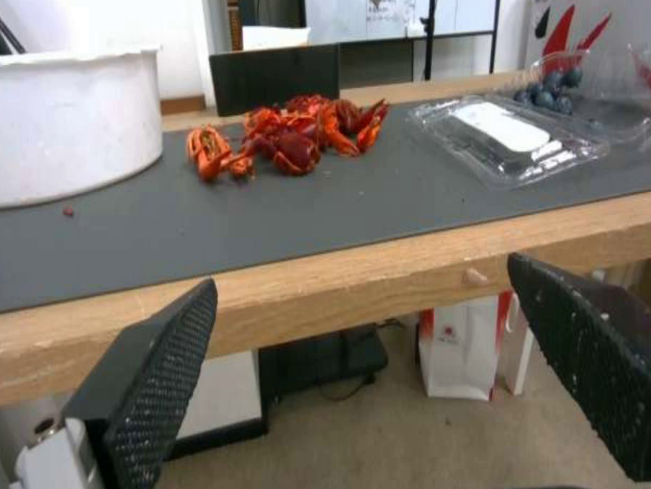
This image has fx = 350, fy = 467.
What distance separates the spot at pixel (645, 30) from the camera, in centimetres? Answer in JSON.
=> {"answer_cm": 42.0}
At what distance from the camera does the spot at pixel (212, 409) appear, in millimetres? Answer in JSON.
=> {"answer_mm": 1034}
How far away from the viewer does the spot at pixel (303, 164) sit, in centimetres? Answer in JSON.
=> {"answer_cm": 31.5}
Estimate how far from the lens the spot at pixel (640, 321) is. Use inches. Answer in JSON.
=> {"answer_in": 3.0}
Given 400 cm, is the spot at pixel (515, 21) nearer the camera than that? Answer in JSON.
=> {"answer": true}
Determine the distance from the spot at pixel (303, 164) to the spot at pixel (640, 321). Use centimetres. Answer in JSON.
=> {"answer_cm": 26.4}
